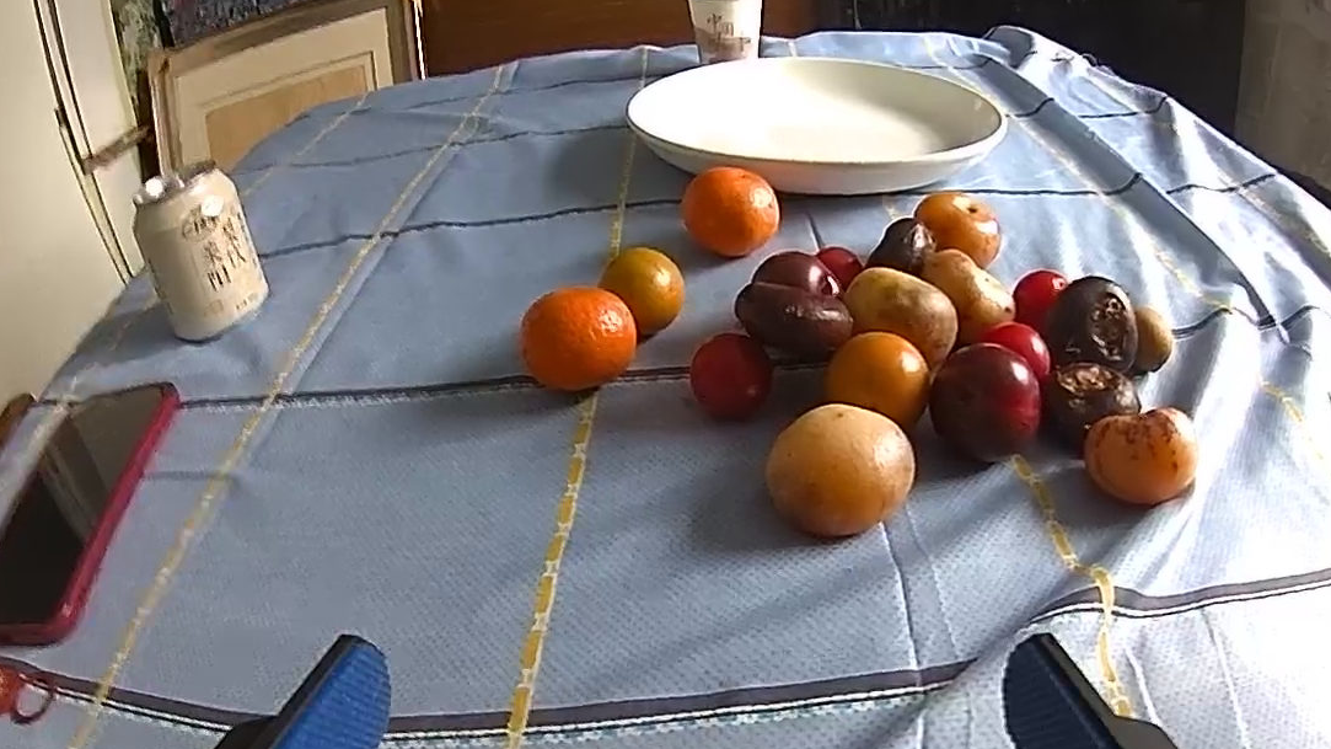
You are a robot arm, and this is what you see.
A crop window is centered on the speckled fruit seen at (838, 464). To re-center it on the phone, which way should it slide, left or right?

left

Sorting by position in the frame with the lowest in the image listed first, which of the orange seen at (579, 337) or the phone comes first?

the phone

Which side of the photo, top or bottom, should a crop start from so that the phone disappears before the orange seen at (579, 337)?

bottom

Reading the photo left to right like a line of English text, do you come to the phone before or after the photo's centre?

before

